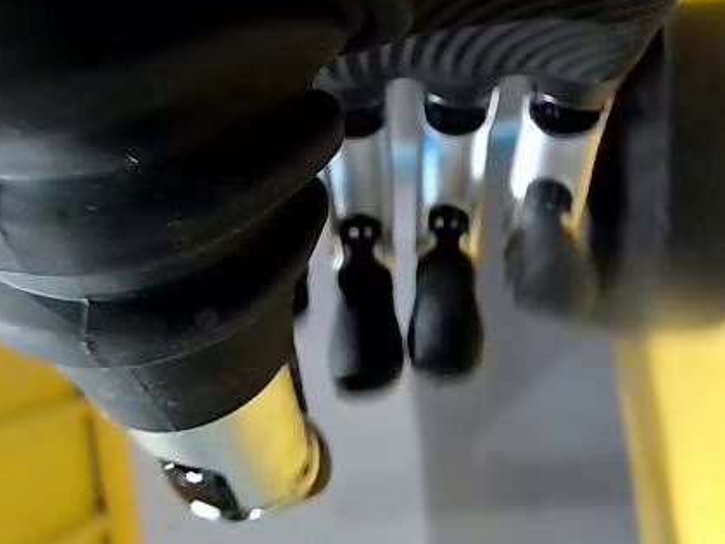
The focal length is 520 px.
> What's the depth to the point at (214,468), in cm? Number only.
10.1
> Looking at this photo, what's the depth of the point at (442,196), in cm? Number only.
15.6
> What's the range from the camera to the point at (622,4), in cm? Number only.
7.7
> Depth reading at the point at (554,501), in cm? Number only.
61.7
